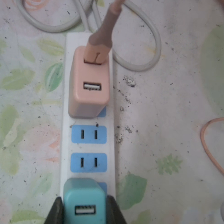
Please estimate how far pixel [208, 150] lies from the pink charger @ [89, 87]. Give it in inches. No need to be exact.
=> 8 in
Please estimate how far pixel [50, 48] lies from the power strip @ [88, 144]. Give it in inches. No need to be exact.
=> 5 in
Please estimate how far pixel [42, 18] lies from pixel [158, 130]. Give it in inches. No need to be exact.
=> 8 in
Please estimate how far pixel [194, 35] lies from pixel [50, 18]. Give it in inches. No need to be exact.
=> 8 in
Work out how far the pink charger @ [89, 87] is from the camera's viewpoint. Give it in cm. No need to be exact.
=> 10 cm
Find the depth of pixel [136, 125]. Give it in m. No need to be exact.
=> 0.19 m
